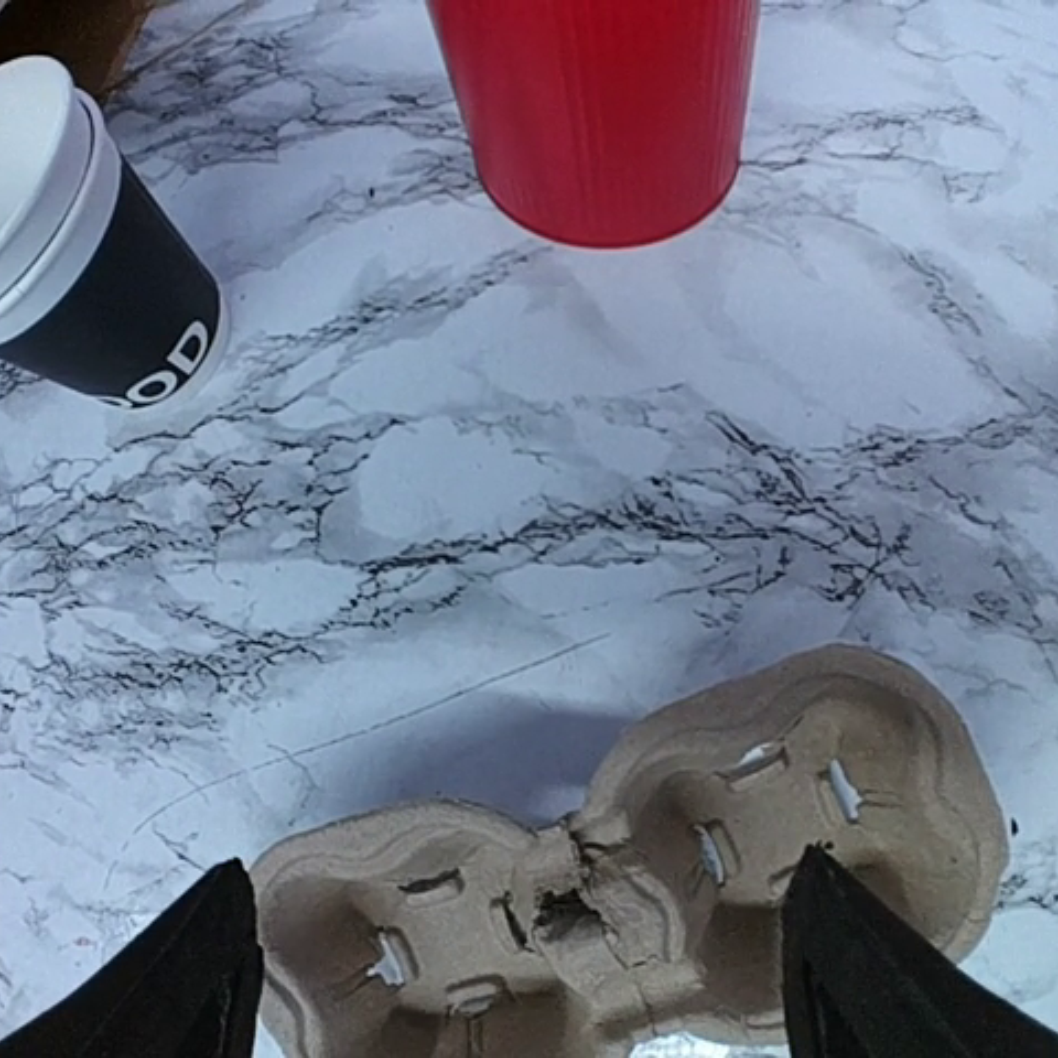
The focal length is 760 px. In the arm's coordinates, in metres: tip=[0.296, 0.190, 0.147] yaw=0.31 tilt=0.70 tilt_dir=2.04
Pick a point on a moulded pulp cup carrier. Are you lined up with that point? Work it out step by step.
Moulded pulp cup carrier: at (631, 871)
Going straight down, the gripper lands at: (569, 808)
Offset right in the image ≈ 0.016 m
Offset up in the image ≈ -0.018 m
Image right, in the arm's axes = (cos(yaw), sin(yaw)) = (cos(0.31), sin(0.31)) = (0.952, 0.305)
Image up, in the arm's axes = (-sin(yaw), cos(yaw)) = (-0.305, 0.952)
Move = offset right * image right + offset up * image up = 0.016 * (0.952, 0.305) + (-0.018) * (-0.305, 0.952) = (0.021, -0.012) m
Target = tip + move = (0.296, 0.190) + (0.021, -0.012) = (0.317, 0.178) m
Length of the move = sqrt(0.021^2 + (-0.012)^2) = 0.024 m
Lined up (within 0.02 m)? 0.024 >= 0.02, so no
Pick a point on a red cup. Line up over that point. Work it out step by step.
Red cup: at (598, 111)
Going straight down, the gripper lands at: (569, 808)
Offset right in the image ≈ 0.018 m
Offset up in the image ≈ 0.186 m
Image right, in the arm's axes = (cos(yaw), sin(yaw)) = (cos(0.31), sin(0.31)) = (0.952, 0.305)
Image up, in the arm's axes = (-sin(yaw), cos(yaw)) = (-0.305, 0.952)
Move = offset right * image right + offset up * image up = 0.018 * (0.952, 0.305) + 0.186 * (-0.305, 0.952) = (-0.040, 0.183) m
Target = tip + move = (0.296, 0.190) + (-0.040, 0.183) = (0.256, 0.373) m
Length of the move = sqrt((-0.040)^2 + 0.183^2) = 0.187 m
Lined up before the move (within 0.02 m)? 0.187 >= 0.02, so no
